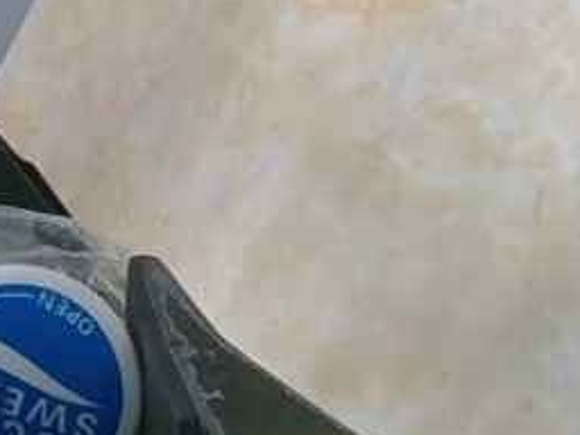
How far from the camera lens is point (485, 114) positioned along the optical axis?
35.1 centimetres

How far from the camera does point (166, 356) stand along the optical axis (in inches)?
4.18

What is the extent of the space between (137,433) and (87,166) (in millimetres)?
453

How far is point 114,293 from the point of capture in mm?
134

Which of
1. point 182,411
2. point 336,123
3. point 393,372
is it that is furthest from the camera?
point 336,123

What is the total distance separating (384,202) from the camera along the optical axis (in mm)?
371

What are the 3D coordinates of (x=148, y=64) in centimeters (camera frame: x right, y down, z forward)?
(-7.8, -8.4, 53.6)

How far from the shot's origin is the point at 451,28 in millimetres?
376

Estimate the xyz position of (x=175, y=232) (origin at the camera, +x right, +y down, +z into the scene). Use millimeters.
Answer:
(-54, 7, 464)

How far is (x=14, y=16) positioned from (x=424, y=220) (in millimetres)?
508

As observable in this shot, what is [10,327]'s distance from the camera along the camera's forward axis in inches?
4.18

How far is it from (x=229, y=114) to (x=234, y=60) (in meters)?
0.03

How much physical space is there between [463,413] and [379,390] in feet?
0.11

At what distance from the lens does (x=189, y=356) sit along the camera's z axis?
0.347 ft

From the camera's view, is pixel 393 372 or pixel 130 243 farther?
pixel 130 243

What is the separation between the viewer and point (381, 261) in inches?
14.27

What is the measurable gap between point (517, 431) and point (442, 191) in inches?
3.36

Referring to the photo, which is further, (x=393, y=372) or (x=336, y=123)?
(x=336, y=123)

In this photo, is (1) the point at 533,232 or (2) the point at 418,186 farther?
(2) the point at 418,186

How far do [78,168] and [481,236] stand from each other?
0.29m

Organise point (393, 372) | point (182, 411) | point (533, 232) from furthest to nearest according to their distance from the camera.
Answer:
1. point (393, 372)
2. point (533, 232)
3. point (182, 411)

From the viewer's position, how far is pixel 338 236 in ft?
1.26

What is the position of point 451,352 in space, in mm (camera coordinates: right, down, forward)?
(47, 41, 328)
